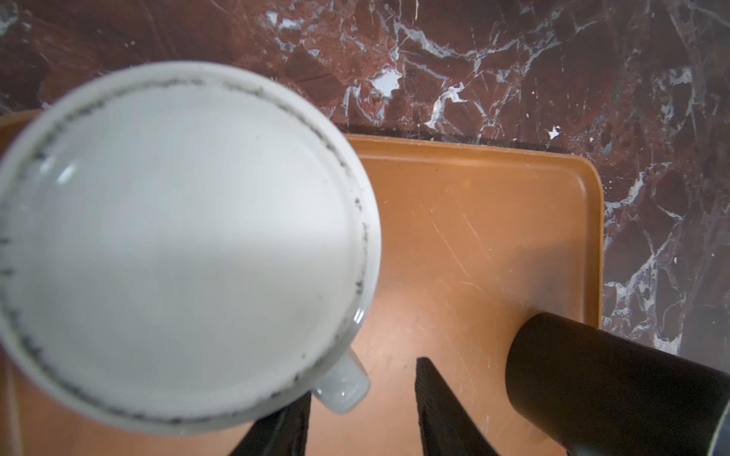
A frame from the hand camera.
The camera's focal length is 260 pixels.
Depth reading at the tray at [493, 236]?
Its depth is about 192 mm.
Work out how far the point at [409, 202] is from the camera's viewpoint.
Maybe 166 mm.
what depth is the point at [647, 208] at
Roughly 273 mm from the viewpoint.
